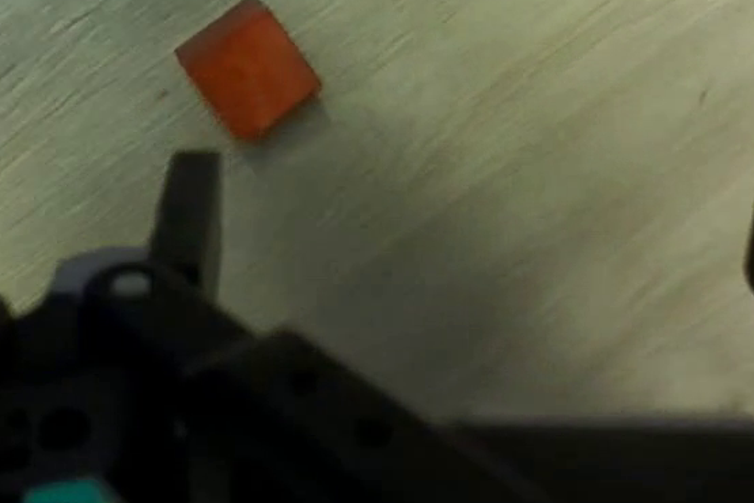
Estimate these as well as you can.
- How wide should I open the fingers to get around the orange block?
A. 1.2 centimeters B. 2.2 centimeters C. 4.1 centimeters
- C
